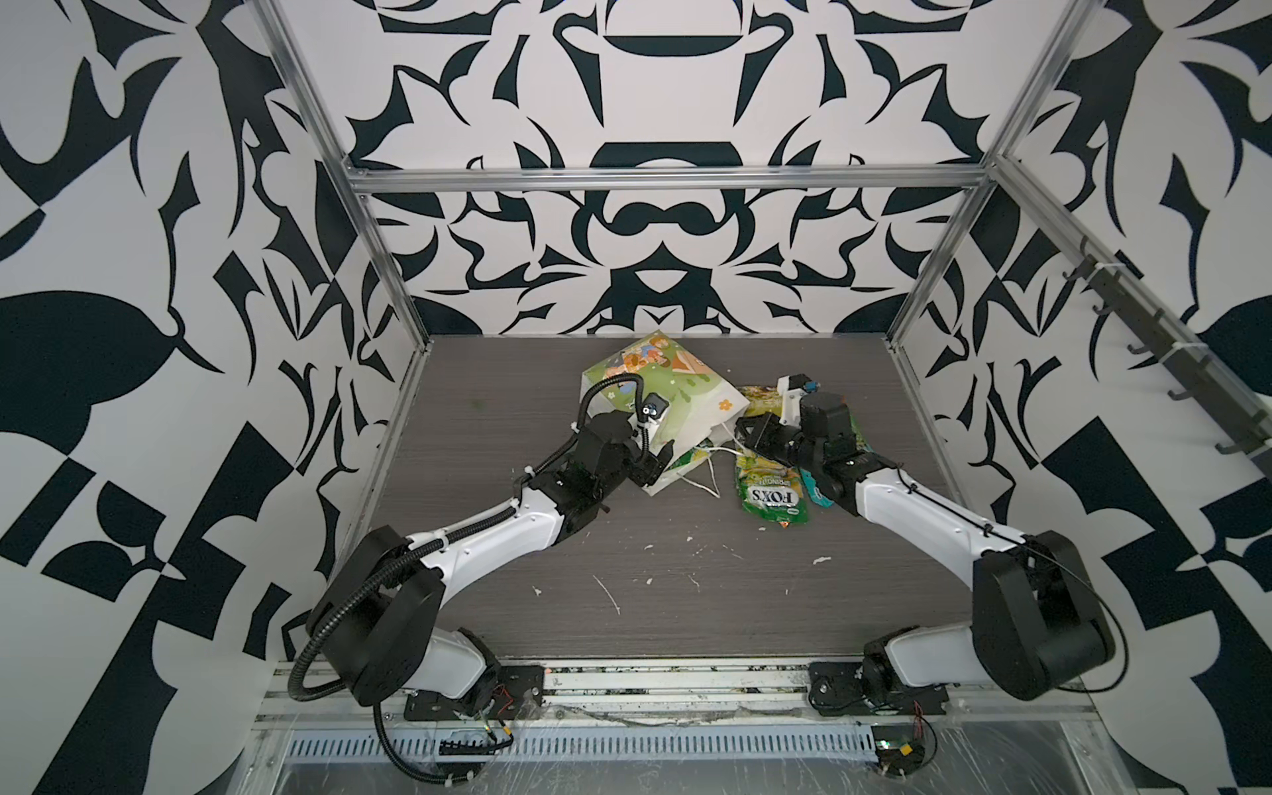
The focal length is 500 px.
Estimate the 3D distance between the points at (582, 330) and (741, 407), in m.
0.498
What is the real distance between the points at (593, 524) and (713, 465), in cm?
26.2
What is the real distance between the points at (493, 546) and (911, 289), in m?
1.093
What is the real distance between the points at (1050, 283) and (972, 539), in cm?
58.3
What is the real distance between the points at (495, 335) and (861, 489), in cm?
94.4
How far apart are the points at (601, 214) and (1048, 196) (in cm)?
77.7
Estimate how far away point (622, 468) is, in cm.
71.2
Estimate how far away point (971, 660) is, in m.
0.507
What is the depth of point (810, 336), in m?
1.273
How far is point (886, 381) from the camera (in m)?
1.203
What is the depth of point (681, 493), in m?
0.967
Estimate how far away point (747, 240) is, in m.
1.087
